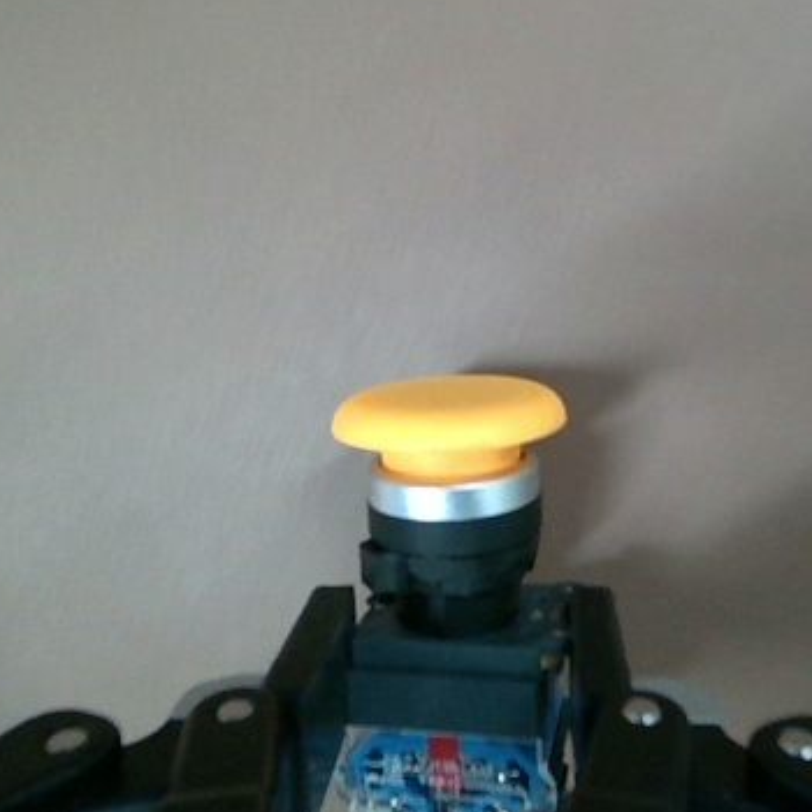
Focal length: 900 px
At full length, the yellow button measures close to 0.04 metres.
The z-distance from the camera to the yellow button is 0.14 metres.
